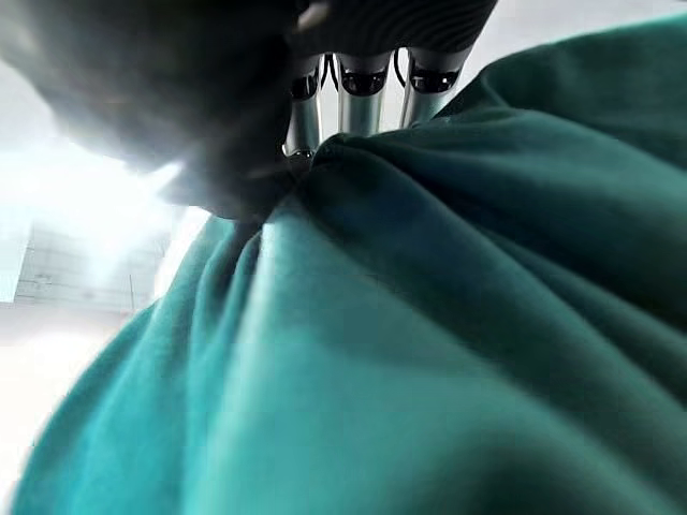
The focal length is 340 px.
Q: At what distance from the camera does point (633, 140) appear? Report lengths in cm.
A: Approximately 8.2 cm
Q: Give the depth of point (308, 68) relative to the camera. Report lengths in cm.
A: Approximately 8.4 cm
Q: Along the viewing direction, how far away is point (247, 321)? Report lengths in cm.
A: Approximately 6.2 cm
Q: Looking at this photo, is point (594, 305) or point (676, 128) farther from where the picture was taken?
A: Point (676, 128)
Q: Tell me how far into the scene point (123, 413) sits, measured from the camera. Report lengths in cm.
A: Approximately 6.3 cm
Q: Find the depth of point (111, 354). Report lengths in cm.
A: Approximately 7.6 cm
